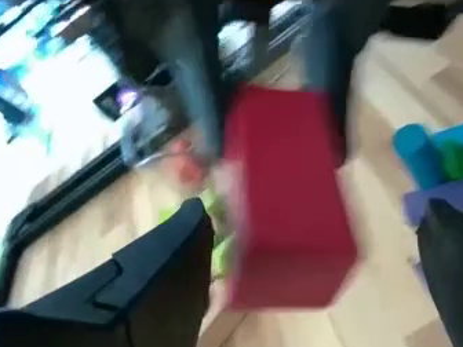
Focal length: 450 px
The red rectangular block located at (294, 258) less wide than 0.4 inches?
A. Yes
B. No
B. No

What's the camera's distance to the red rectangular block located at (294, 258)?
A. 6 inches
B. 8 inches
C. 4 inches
C. 4 inches

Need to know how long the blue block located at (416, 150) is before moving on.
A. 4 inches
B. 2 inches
B. 2 inches

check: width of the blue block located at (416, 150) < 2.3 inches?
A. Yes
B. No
A. Yes

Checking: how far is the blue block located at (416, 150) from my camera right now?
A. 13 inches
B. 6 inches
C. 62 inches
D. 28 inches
A. 13 inches

